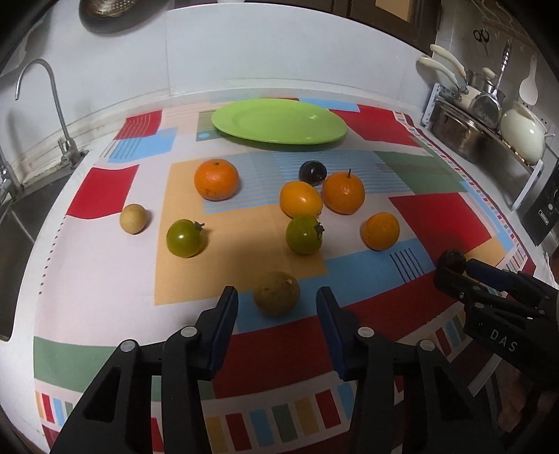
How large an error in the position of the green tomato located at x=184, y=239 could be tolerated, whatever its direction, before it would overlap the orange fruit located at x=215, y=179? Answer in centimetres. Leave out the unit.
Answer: 4
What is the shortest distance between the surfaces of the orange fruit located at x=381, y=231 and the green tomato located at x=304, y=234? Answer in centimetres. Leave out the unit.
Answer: 4
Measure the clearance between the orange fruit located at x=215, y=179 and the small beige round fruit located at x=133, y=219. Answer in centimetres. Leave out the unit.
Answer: 5
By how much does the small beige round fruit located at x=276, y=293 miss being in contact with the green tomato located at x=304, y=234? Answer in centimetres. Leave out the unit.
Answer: 3
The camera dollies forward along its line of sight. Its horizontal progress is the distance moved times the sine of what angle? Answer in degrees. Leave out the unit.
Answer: 42
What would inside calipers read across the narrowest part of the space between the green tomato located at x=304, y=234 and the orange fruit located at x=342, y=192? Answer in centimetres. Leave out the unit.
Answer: 4
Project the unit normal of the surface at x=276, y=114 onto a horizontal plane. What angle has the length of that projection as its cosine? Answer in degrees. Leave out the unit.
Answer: 85
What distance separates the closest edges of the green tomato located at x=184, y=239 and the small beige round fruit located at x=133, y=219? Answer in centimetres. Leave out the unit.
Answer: 4
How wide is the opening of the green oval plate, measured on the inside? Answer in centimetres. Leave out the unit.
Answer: 19
